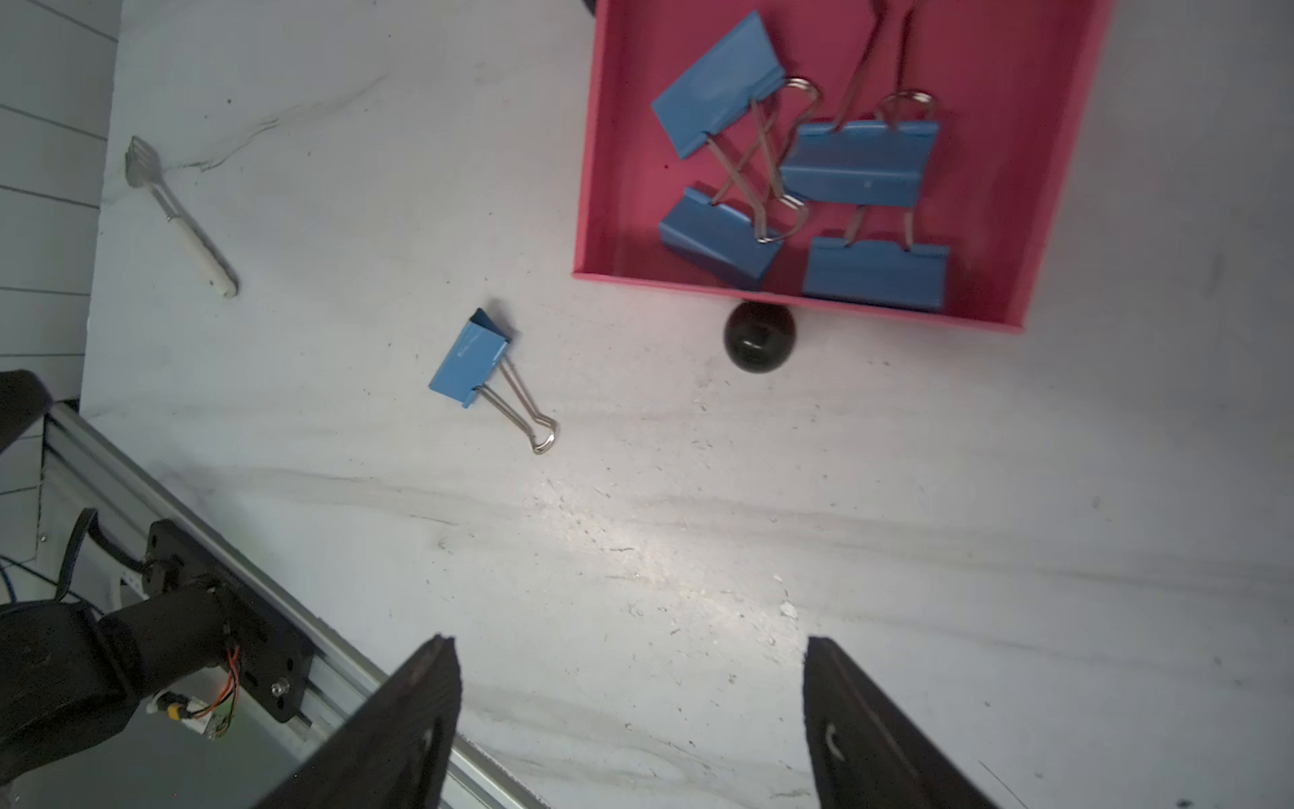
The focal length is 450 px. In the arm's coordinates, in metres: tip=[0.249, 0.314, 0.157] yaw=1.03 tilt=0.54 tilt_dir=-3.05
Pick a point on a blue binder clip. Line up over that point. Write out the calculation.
Blue binder clip: at (883, 274)
Going straight down, the gripper lands at: (728, 503)
Error right in the image ≈ 0.062 m
Error up in the image ≈ 0.097 m
Image right, in the arm's axes = (cos(yaw), sin(yaw)) = (cos(1.03), sin(1.03)) = (0.515, 0.857)
Image up, in the arm's axes = (-sin(yaw), cos(yaw)) = (-0.857, 0.515)
Move = error right * image right + error up * image up = 0.062 * (0.515, 0.857) + 0.097 * (-0.857, 0.515) = (-0.051, 0.103) m
Target = tip + move = (0.249, 0.314) + (-0.051, 0.103) = (0.198, 0.417) m
Distance to move = sqrt((-0.051)^2 + 0.103^2) = 0.115 m
Lined up to begin with (within 0.02 m)? 0.115 >= 0.02, so no
